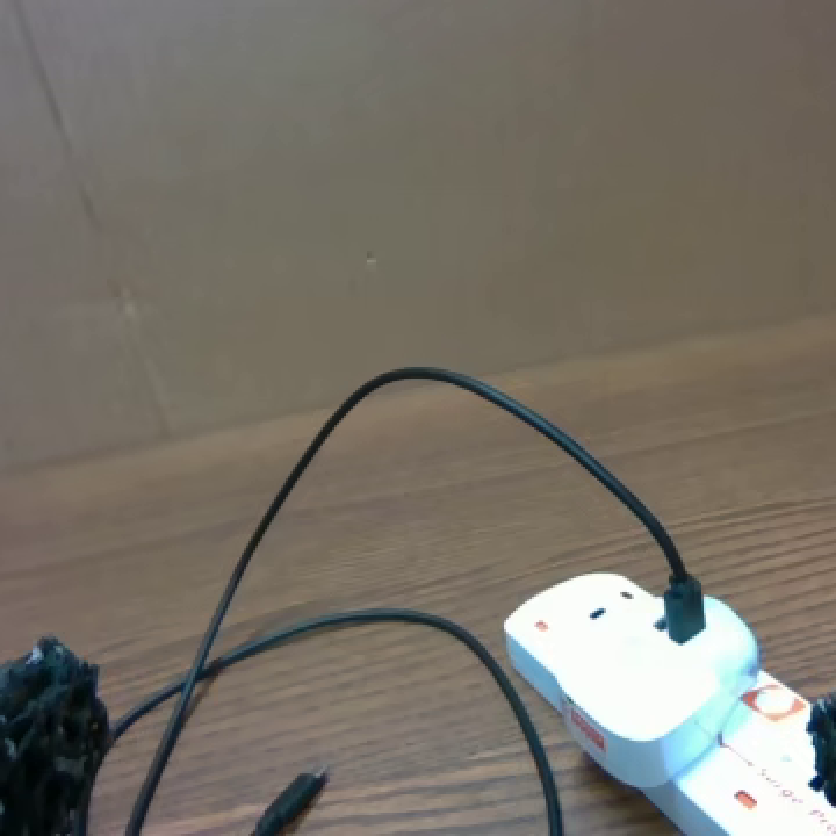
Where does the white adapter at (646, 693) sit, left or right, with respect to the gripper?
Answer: right
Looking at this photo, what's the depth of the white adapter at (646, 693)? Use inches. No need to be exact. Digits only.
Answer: 10
